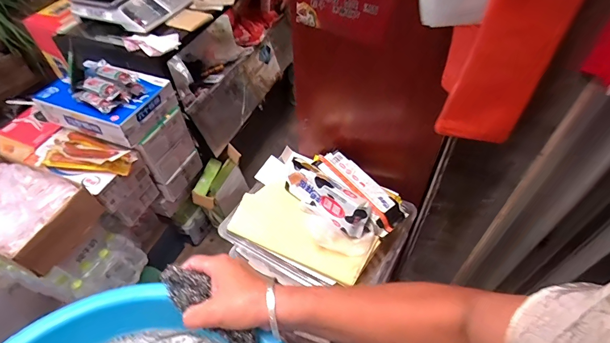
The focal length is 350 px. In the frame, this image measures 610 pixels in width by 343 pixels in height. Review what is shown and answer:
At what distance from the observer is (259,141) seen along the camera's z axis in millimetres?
2209

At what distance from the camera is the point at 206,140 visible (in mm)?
1522

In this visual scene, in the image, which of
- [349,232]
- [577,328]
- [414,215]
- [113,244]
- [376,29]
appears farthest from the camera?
[113,244]

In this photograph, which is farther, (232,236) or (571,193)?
(232,236)

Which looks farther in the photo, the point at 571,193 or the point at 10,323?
the point at 10,323

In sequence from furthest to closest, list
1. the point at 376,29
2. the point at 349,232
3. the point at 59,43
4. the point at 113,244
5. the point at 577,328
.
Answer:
the point at 59,43, the point at 113,244, the point at 349,232, the point at 376,29, the point at 577,328

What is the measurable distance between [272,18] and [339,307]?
1.804 metres

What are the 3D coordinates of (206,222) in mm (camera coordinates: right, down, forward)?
(-474, 244, 1676)

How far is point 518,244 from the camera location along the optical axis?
0.543 metres

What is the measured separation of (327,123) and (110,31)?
0.987 metres

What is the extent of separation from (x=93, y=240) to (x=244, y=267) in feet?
3.275

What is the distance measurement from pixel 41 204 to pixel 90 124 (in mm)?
293

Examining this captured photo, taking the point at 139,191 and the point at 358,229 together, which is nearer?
the point at 358,229

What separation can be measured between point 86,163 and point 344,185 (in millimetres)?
873

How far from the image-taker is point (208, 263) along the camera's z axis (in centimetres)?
37.5

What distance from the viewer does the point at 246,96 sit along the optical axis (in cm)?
172.3

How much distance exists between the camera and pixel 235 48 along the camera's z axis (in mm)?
1707

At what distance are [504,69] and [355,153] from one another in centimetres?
53.5

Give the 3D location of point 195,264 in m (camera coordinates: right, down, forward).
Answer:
(-0.121, 0.103, 0.385)

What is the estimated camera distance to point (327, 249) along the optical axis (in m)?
0.762

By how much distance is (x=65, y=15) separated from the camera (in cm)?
139.0

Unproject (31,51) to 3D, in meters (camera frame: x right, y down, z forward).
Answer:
(-1.660, -0.727, 2.113)

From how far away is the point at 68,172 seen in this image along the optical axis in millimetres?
1149
